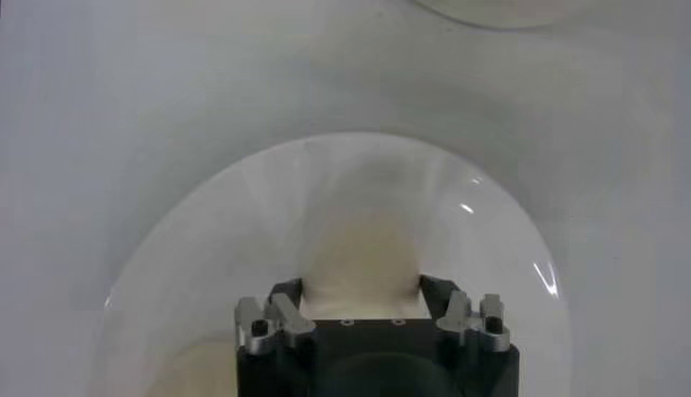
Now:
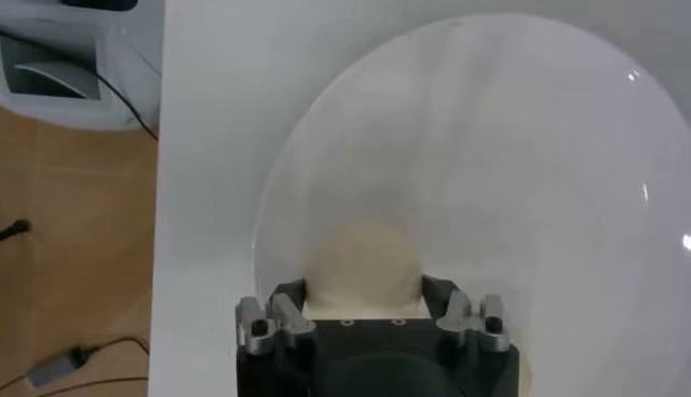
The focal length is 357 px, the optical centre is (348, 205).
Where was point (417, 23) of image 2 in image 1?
[279, 130]
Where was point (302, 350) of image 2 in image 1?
on the gripper
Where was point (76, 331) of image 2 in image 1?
out of view
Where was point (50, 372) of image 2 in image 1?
out of view
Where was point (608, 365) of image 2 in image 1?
out of view
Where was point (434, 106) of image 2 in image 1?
[294, 216]
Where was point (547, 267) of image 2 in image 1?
hidden
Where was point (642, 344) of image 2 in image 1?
out of view
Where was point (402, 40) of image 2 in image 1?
[251, 158]
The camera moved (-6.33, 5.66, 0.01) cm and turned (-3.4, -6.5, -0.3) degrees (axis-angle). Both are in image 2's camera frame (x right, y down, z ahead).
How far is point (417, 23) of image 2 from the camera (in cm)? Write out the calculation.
Match in image 1: (279, 130)
Lens distortion: small
With the camera's turn undone = (279, 130) rotated by (3.4, 6.5, 0.3) degrees = (320, 109)
Shift in x = 320 - 417 = -97 px
Pixels from centre = 320 - 348 = -28 px
Depth = (focal length * move right - pixels from centre * move ahead) / shift = (357 * (-6.33) - (-28) * 0.01) / (-97) = (-2259.81 - (-0.28)) / (-97) = -2259.53 / (-97) = 23.3 cm
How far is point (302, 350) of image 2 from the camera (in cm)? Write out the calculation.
Match in image 1: it moves with the camera, so can't triangulate
Estimated depth: about 14.6 cm
